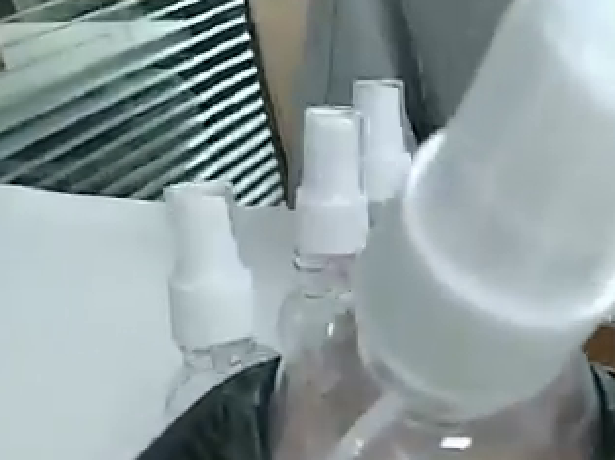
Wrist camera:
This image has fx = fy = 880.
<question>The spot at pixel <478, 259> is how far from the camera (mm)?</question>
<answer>86 mm</answer>
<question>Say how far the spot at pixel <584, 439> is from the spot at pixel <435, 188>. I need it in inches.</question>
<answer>1.9 in</answer>
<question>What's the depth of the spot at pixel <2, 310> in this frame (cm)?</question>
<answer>53.3 cm</answer>
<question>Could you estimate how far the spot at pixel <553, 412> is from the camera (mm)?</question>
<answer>109 mm</answer>
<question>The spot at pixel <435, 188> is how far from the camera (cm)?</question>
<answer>8.8 cm</answer>
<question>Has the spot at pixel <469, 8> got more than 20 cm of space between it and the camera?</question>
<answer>yep</answer>
